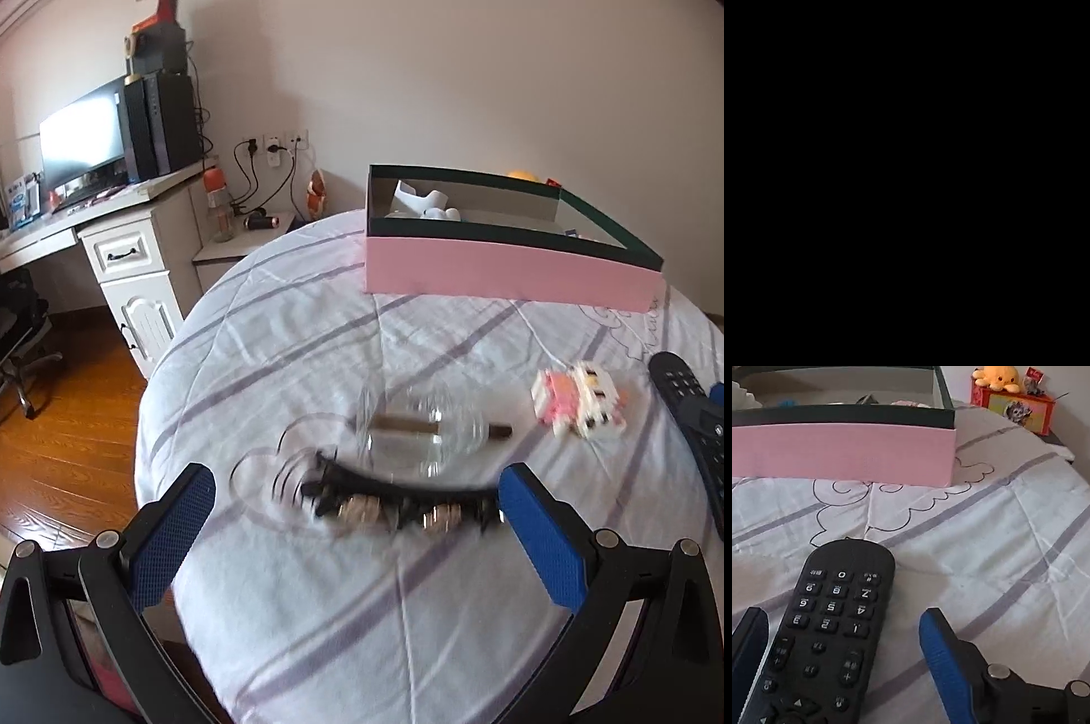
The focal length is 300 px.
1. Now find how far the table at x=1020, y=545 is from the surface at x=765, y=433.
approx. 18.9 cm
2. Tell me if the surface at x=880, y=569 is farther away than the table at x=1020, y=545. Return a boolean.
false
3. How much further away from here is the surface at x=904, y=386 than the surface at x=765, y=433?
approx. 18.2 cm
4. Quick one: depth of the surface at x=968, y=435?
approx. 28.7 cm
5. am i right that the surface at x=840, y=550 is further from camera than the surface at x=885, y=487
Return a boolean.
false
